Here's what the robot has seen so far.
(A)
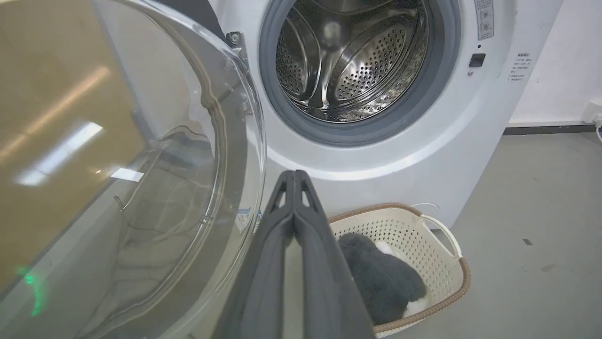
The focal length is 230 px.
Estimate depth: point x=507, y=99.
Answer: 40.7 cm
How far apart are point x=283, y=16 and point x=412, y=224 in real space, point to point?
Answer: 52.8 cm
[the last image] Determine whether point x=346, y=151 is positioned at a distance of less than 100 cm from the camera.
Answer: Yes
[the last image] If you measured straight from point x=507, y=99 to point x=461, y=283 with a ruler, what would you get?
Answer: 35.3 cm
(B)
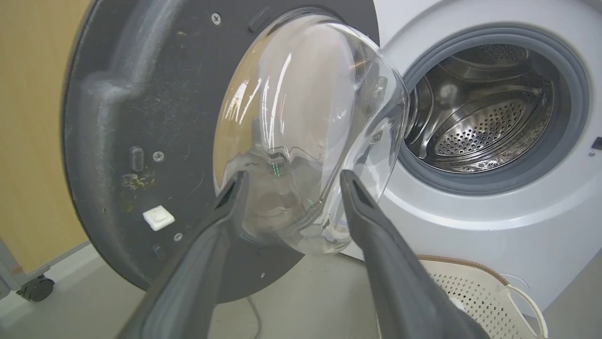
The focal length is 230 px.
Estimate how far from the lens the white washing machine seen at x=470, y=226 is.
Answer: 52.8 cm
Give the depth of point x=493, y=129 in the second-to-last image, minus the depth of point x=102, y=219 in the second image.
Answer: 28.1 cm
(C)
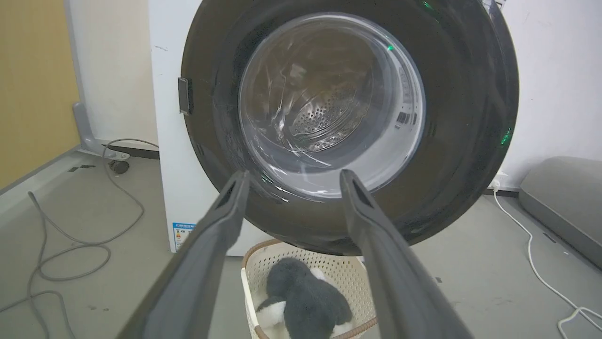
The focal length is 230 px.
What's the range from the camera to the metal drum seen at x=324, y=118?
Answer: 52.8 cm
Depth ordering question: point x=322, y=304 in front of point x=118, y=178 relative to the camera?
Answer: Yes
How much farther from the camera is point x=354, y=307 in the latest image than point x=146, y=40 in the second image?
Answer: 41.5 cm
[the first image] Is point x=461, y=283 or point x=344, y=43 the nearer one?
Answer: Point x=461, y=283
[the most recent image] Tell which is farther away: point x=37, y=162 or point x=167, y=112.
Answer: Point x=37, y=162
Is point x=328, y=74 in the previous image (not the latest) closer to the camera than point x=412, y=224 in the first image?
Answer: Yes
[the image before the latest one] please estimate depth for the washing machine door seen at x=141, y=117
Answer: 15.6 cm
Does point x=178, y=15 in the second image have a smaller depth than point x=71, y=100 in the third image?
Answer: Yes
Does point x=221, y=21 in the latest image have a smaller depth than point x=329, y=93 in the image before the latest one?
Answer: No
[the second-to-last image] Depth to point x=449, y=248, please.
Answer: 56.4 cm
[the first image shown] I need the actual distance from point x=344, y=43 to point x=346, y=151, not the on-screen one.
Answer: 42.1 cm
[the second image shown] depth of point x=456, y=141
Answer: 81.9 cm
